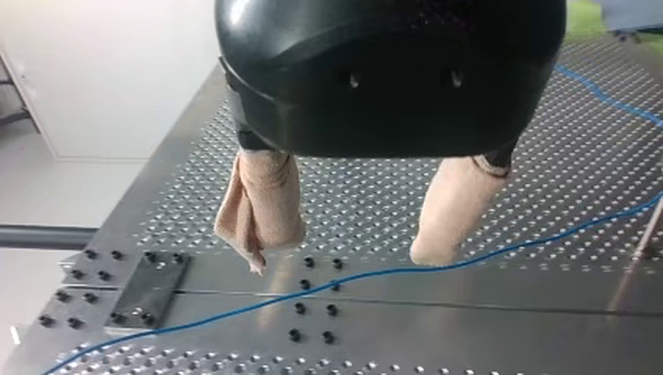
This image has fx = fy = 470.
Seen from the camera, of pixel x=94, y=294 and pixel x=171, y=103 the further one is pixel x=171, y=103.
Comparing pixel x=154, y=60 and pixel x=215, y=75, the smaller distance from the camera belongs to pixel x=215, y=75.
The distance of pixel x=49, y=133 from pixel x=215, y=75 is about 1276 millimetres.
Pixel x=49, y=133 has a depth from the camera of 1812 millimetres.
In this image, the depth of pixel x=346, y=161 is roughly 642 millimetres.
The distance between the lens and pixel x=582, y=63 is 848 millimetres.
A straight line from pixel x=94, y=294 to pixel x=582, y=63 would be 845 millimetres long.
